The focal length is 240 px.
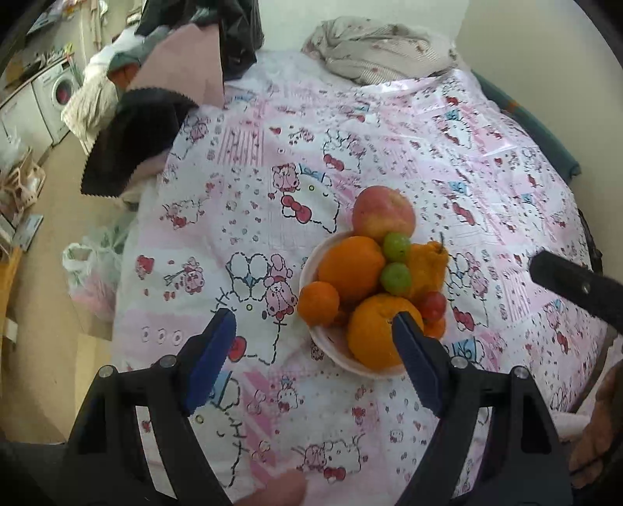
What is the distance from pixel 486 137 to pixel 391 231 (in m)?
0.619

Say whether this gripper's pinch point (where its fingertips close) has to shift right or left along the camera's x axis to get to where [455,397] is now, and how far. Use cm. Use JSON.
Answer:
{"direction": "right", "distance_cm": 4.4}

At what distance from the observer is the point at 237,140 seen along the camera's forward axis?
40.4 centimetres

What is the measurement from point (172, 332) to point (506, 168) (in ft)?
2.835

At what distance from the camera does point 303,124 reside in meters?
0.480

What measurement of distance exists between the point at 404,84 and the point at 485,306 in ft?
2.499

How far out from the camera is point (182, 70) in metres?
0.299

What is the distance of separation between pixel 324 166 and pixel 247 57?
46.2cm

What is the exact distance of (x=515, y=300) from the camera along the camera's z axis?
31.2 cm

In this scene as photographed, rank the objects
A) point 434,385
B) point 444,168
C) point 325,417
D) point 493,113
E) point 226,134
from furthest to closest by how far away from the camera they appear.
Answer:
point 493,113, point 444,168, point 226,134, point 325,417, point 434,385

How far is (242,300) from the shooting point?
0.265 meters

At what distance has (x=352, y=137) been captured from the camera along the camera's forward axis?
1.594 feet

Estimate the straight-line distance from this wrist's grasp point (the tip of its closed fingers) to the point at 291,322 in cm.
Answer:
14.0

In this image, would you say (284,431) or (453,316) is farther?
(453,316)

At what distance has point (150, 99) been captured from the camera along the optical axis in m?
0.251

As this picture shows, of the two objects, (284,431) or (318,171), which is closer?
(284,431)

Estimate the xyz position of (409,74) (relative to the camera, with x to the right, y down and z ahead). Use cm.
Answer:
(33.8, -61.6, 63.0)

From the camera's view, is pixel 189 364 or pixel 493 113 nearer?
pixel 189 364

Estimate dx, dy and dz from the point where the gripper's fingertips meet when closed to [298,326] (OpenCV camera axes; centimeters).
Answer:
(-1.6, 5.1, 12.8)

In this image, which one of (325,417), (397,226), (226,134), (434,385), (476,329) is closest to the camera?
(434,385)

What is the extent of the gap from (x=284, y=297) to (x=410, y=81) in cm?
83.9

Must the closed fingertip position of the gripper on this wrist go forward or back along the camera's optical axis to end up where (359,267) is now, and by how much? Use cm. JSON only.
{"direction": "forward", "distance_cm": 11.2}

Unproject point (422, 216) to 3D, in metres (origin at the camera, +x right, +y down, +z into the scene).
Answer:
(0.198, -0.060, 0.398)

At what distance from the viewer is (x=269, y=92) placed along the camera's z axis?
586 mm

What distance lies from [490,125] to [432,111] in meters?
0.202

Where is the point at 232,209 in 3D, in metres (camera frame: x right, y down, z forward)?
(-0.116, -0.057, 0.327)

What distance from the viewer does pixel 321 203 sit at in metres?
0.364
